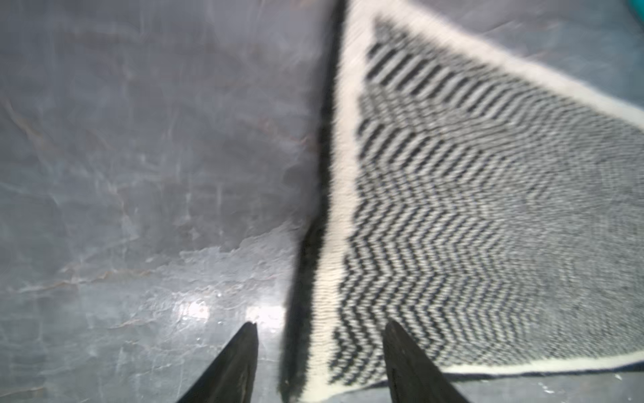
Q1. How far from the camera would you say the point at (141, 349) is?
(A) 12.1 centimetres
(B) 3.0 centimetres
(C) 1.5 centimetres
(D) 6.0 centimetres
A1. (A) 12.1 centimetres

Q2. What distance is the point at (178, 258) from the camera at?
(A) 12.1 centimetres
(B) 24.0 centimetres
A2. (A) 12.1 centimetres

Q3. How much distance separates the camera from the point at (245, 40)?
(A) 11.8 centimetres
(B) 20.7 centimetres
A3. (A) 11.8 centimetres

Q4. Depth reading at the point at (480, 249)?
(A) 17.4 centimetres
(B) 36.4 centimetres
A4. (A) 17.4 centimetres

